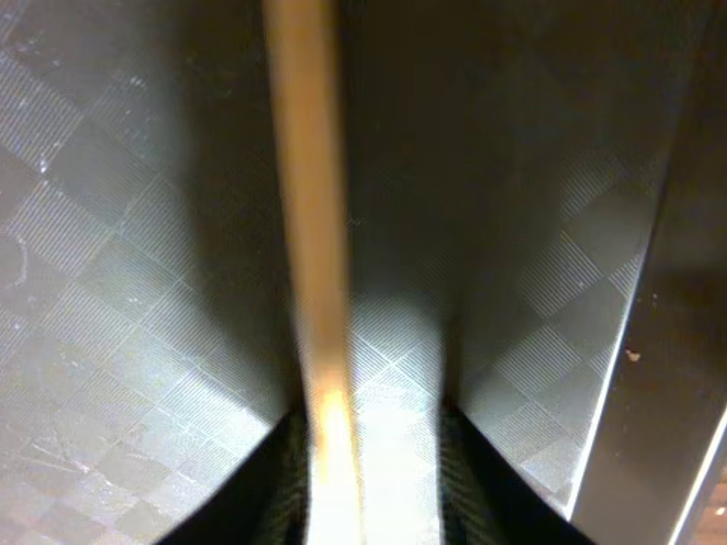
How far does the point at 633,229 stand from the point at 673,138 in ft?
0.048

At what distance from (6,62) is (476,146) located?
66 mm

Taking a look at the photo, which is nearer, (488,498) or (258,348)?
(488,498)

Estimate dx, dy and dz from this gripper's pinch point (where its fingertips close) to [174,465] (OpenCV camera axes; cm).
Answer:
(-3.8, 0.5, 0.5)

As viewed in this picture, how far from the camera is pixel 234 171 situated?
0.240 ft

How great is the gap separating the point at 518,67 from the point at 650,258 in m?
0.039

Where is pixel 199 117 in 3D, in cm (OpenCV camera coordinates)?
(-2.3, -2.2, 7.0)

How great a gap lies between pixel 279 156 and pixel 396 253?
0.078 feet

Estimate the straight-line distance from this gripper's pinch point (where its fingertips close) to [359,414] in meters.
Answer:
0.007

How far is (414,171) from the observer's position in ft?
0.242

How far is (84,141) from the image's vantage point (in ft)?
0.234

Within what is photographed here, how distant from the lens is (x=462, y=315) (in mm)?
85

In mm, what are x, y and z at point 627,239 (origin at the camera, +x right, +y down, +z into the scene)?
(43, -5, 80)

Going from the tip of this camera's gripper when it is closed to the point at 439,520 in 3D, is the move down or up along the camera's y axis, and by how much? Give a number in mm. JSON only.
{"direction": "down", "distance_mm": 21}

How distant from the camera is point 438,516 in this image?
0.358 feet

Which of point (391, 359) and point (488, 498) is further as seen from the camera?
point (391, 359)

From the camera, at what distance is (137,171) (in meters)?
0.073

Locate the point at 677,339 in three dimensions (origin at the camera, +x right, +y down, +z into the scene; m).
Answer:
(0.054, 0.012, 0.084)

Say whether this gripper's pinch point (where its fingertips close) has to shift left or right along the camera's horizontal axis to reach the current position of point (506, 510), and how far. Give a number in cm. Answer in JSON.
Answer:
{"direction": "right", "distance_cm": 1.7}

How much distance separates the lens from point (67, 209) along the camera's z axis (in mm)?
76

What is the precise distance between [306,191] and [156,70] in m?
0.026

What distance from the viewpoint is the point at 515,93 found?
69 mm

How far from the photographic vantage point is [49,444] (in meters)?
0.097

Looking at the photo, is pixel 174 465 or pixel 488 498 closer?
pixel 488 498
